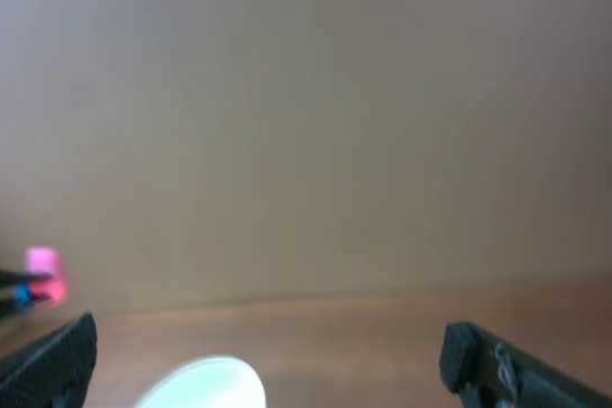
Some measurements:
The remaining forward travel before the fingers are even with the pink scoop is 0.293 m.
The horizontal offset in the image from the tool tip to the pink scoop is 0.279 m to the left.
